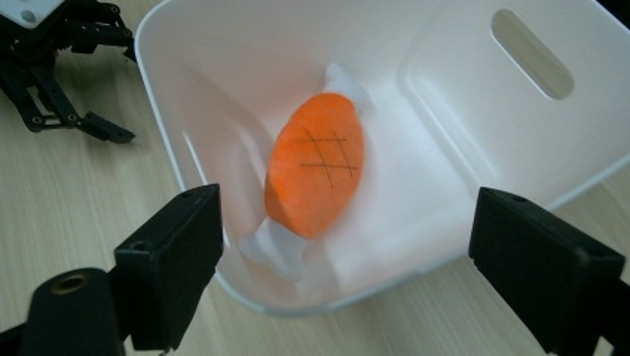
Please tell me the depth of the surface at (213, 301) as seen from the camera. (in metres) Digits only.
0.256

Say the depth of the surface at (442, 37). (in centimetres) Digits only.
28.9

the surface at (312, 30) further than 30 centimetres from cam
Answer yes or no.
no

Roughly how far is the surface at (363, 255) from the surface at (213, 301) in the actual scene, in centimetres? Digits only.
12.7

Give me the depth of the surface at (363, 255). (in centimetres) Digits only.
27.2

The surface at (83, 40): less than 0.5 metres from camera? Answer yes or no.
yes

